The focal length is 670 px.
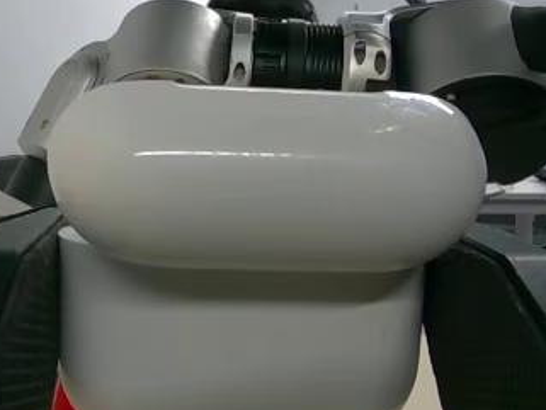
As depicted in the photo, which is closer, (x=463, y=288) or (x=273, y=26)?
(x=463, y=288)

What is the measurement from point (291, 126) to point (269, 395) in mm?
35

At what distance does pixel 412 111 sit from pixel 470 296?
2.4 centimetres

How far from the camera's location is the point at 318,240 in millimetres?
78

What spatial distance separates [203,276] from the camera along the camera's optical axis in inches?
3.35

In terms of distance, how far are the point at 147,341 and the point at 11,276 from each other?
2.1 cm

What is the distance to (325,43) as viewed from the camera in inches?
10.56

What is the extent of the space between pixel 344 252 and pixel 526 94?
21.9 centimetres

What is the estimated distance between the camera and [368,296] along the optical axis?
0.291ft

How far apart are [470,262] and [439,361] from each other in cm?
1.7

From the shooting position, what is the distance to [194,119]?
0.077m

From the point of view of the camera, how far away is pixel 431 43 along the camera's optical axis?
0.273m

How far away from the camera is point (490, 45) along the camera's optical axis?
10.61 inches

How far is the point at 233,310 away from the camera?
8.6 centimetres

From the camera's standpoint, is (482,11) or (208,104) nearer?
(208,104)

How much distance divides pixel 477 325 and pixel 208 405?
0.115 ft

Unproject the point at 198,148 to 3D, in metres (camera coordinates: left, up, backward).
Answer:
(0.009, 0.006, -0.075)

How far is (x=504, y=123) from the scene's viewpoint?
278 mm

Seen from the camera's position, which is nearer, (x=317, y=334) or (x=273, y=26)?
(x=317, y=334)

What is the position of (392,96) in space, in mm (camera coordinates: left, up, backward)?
(-15, 14, -85)

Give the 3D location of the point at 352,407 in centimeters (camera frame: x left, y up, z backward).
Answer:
(-1.0, -2.7, -9.0)
